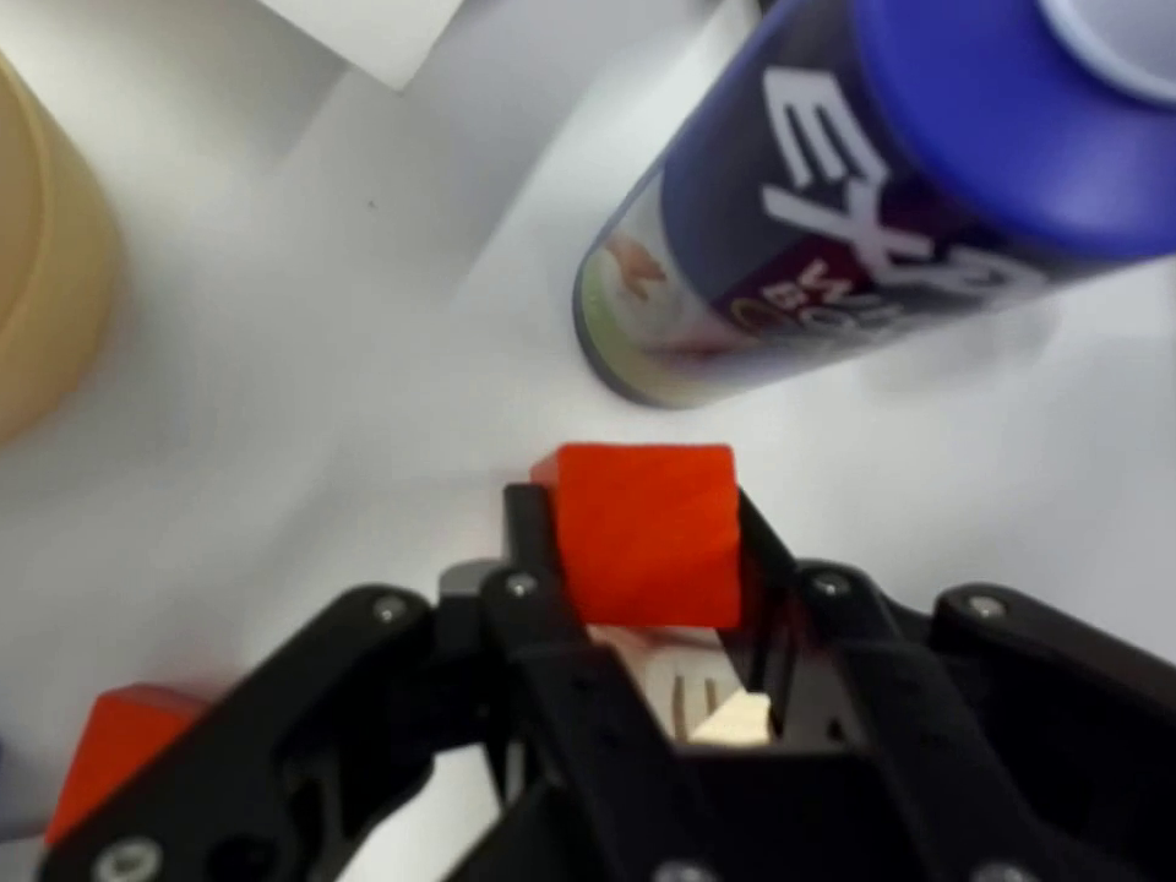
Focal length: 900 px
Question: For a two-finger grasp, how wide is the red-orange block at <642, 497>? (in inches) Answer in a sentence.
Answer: The real-world width of the red-orange block at <642, 497> is close to 1.2 inches.

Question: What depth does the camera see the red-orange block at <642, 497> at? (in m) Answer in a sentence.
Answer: The red-orange block at <642, 497> is at a depth of 0.149 meters.

